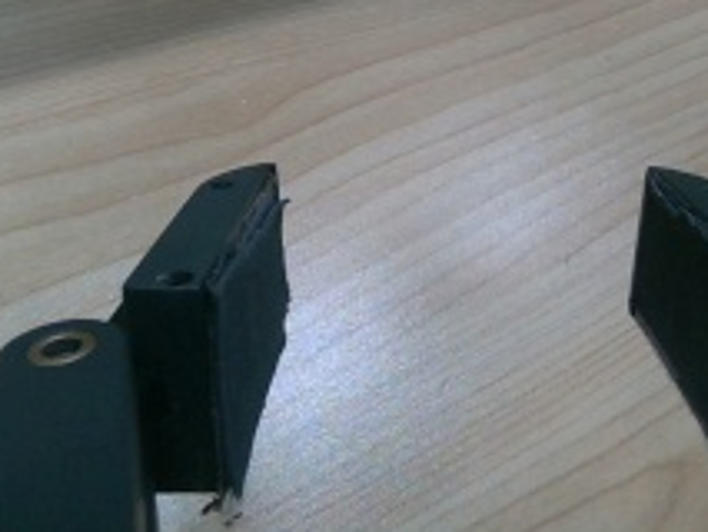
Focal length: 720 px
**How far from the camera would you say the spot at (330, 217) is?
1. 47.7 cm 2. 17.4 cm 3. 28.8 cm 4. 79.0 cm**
2. 17.4 cm

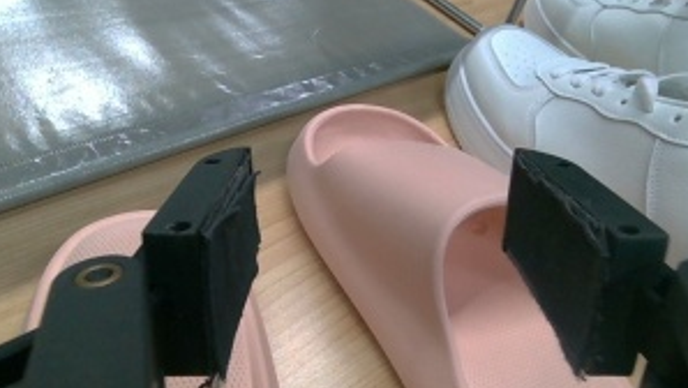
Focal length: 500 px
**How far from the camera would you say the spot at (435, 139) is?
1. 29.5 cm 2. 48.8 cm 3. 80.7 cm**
1. 29.5 cm

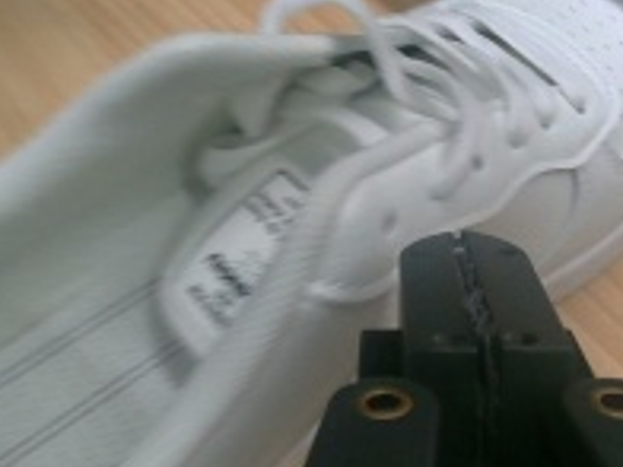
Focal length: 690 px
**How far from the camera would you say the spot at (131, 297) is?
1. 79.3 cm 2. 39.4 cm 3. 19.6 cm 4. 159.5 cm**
3. 19.6 cm

